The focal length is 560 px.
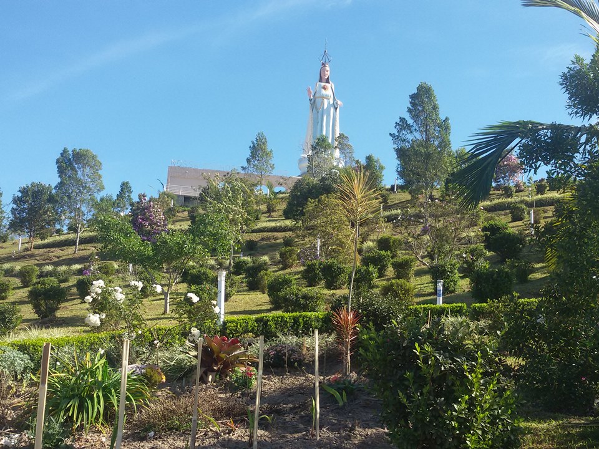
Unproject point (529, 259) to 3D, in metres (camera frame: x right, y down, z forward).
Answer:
(8.64, 1.30, 20.70)

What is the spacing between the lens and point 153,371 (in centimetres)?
705

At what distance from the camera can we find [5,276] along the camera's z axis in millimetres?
30268

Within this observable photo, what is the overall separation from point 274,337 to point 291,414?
16.9 feet

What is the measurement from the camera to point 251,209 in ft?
100

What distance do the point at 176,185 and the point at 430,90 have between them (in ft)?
129

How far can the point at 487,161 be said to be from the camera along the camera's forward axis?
6.98 metres

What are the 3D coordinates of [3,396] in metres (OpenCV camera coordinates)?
(-3.33, 1.94, 6.42)

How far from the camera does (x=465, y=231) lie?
75.2 feet

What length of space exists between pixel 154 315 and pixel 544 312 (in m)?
13.1

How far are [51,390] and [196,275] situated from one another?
15.3 meters

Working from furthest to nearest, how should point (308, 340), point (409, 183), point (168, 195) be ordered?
point (168, 195)
point (409, 183)
point (308, 340)

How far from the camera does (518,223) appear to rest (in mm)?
29534

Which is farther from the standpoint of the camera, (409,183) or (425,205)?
(409,183)

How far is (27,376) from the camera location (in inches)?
304

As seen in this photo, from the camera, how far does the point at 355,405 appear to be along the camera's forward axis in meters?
6.78

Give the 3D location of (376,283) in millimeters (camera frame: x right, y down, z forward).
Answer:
(2639, 2016, 19027)

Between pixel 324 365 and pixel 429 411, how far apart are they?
159 inches

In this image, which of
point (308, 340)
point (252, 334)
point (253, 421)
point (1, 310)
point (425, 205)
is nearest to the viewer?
point (253, 421)

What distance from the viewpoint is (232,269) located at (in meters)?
23.7

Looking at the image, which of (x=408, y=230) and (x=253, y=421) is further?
(x=408, y=230)

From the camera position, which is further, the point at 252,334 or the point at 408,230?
the point at 408,230

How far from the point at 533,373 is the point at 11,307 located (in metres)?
14.4
